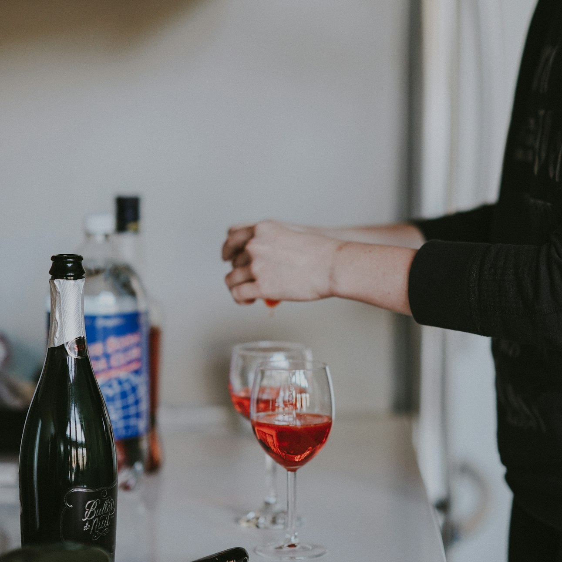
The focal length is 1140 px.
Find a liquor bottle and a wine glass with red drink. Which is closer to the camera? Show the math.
Liquor bottle: at (154, 313), depth ≈ 144.5 cm
Wine glass with red drink: at (243, 407), depth ≈ 119.0 cm
Depths: 119.0 < 144.5
Closer: wine glass with red drink
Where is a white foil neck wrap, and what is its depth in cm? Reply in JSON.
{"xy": [66, 311], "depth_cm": 92.6}
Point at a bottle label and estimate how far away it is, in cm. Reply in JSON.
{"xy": [121, 369], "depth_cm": 120.7}
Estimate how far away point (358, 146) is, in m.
1.52
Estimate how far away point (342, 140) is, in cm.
152.2
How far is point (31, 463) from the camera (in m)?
0.95
